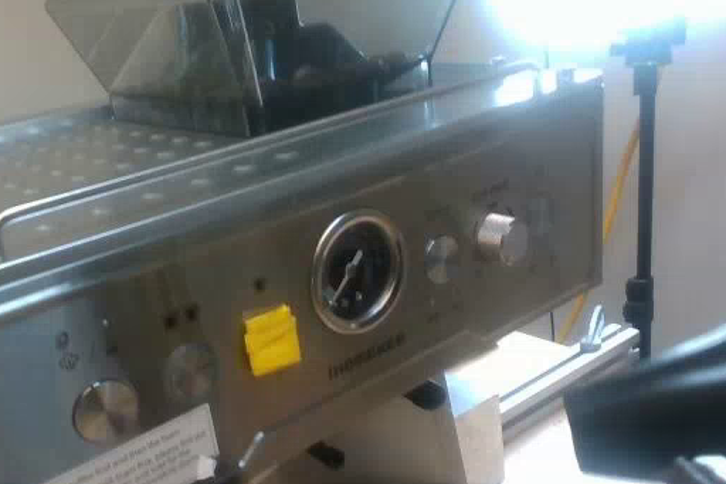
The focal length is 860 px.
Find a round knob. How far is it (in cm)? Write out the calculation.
Pixel: (105, 410)
Endpoints: (72, 414), (137, 408)
Span in pixels = √((137 − 72)² + (414 − 408)²) = 65 px
True span ≈ 1.9 cm
Depth = focal length × true span ÷ span in pixels = 860 × 1.9 ÷ 65 = 25.1 cm
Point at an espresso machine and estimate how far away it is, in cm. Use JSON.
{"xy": [197, 291], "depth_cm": 26.2}
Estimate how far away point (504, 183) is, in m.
0.351
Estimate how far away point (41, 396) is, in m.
0.235
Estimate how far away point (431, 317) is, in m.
0.342
